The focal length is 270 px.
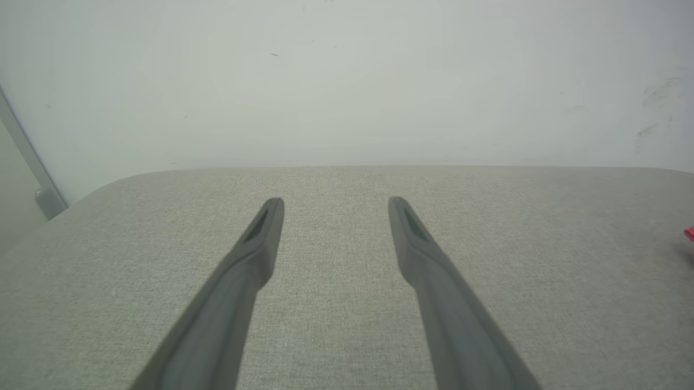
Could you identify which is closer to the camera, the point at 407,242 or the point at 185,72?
the point at 407,242

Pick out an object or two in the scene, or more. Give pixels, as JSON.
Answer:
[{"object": "garment", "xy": [689, 233]}]

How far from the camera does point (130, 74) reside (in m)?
0.521

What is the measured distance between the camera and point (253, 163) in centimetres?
62.2

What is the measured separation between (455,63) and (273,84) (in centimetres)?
36.6

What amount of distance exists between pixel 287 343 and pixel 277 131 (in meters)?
0.474

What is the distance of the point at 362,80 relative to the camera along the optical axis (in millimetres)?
536

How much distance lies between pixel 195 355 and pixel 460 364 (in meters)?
0.055

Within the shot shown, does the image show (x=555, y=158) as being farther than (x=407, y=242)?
Yes

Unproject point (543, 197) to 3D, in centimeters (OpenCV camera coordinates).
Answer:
(26.7, 1.4, 34.9)

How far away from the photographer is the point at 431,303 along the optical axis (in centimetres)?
6.7

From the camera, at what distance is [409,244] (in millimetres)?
81

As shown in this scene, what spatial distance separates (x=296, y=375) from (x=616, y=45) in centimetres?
79.2

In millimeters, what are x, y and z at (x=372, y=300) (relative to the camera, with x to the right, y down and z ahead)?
(23, 92, 217)

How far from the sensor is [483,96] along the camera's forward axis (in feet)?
1.816

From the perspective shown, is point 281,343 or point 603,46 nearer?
point 281,343

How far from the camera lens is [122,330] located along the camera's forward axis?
0.646 feet

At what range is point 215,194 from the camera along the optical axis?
0.364m
